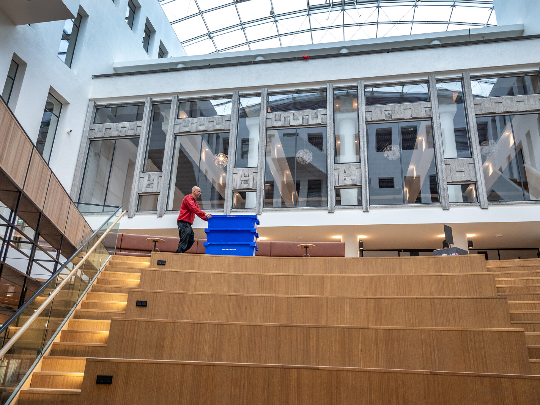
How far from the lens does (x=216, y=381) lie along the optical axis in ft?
14.1

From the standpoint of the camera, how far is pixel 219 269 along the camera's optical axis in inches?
251

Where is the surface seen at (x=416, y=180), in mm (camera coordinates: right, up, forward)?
(3824, 585, 11185)

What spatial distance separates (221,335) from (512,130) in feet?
33.0

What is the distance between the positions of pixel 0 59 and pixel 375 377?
35.0 ft

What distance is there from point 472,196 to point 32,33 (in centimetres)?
1206

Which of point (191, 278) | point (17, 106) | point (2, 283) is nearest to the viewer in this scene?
point (191, 278)

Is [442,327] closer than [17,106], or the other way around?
[442,327]

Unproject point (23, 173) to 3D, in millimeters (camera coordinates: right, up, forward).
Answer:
(-3361, 394, 5839)

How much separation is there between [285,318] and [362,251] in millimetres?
7683

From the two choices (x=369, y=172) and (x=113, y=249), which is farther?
(x=369, y=172)

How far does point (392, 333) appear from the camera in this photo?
4.62 meters

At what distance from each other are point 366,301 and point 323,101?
843cm

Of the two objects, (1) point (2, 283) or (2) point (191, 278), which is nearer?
(2) point (191, 278)

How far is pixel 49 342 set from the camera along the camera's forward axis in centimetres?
490

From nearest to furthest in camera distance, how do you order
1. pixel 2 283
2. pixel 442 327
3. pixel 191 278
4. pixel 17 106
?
pixel 442 327, pixel 191 278, pixel 2 283, pixel 17 106

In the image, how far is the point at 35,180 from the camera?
20.5 feet

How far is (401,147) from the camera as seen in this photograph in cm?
1159

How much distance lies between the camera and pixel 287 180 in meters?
11.8

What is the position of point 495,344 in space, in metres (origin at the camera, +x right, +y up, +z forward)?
(2.30, -1.45, 4.37)

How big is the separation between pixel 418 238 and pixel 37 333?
9.76 m

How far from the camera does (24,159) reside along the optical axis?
586 centimetres

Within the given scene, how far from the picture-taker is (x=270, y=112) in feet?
41.4
